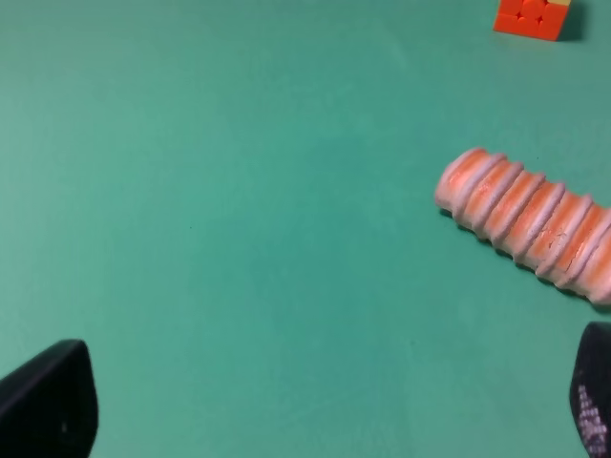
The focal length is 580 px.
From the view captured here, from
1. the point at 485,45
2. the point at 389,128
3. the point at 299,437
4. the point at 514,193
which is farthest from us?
the point at 485,45

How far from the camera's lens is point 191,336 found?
1.202 ft

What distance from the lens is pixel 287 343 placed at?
36.3 centimetres

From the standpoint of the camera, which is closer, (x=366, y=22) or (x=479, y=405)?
(x=479, y=405)

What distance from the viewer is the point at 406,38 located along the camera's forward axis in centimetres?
51.8

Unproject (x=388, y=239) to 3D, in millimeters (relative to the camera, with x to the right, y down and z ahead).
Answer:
(54, 4, 405)

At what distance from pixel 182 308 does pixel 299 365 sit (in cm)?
8.5

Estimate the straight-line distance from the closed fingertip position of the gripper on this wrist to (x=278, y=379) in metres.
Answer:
0.236

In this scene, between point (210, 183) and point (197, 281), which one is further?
point (210, 183)

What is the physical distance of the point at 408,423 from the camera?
337mm

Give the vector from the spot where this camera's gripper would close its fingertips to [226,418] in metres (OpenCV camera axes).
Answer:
(-0.052, 0.078, 0.215)

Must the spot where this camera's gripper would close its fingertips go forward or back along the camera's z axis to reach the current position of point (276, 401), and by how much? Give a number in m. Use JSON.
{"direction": "forward", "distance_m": 0.220}

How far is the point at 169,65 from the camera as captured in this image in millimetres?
502

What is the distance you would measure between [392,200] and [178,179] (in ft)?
0.528

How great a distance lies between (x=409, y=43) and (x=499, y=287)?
0.245m

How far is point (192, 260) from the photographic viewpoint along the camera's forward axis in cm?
39.6

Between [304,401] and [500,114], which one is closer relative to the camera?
[304,401]

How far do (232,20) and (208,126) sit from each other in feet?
0.427

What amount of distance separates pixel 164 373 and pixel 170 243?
0.094m

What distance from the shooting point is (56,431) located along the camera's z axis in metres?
0.090

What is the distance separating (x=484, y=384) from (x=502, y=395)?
0.012m

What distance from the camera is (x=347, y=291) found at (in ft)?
1.256

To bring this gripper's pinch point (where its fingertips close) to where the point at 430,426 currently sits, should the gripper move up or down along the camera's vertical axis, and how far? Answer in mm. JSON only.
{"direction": "down", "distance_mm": 81}

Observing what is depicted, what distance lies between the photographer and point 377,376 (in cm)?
35.2

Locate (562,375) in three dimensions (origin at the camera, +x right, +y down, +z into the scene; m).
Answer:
(0.043, 0.024, 0.100)

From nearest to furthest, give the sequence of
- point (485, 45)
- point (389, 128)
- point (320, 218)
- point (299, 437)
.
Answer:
point (299, 437)
point (320, 218)
point (389, 128)
point (485, 45)

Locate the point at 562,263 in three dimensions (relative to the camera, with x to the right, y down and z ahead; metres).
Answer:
(0.157, 0.019, 0.365)
